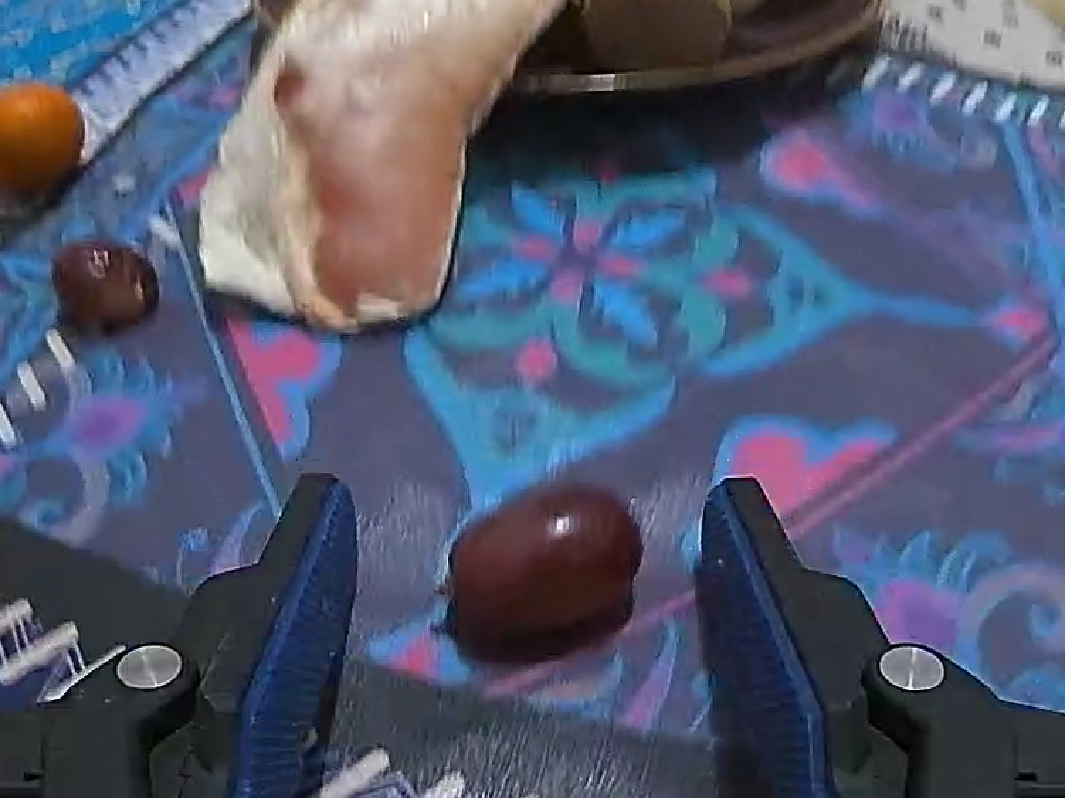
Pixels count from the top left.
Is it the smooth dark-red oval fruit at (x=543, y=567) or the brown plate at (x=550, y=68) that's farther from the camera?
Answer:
The brown plate
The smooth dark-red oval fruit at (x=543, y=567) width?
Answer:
0.025 metres
